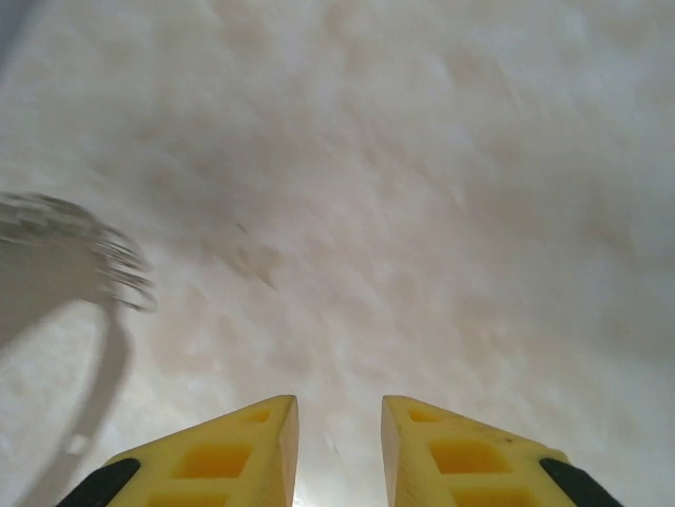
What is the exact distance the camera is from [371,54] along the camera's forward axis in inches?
12.28

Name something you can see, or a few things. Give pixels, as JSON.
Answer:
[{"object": "keyring", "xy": [73, 243]}]

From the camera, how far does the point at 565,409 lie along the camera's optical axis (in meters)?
0.20

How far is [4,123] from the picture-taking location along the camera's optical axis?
19.82 inches

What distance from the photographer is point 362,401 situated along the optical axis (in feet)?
0.80

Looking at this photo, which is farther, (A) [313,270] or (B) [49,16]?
(B) [49,16]

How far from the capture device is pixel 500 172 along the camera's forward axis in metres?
0.25

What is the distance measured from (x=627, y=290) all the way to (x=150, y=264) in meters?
0.33

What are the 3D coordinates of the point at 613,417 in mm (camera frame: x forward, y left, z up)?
(195, -131, -76)

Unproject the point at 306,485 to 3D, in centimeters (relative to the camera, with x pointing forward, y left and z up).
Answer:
(24.2, 1.8, -13.3)

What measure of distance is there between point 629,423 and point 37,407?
1.379ft

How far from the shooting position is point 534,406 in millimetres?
209

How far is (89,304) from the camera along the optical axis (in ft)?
1.16

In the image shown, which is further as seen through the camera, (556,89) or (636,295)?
(556,89)

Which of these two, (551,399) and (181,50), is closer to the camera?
(551,399)

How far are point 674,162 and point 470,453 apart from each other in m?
0.23

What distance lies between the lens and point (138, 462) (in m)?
0.07

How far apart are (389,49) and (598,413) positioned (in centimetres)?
26.9
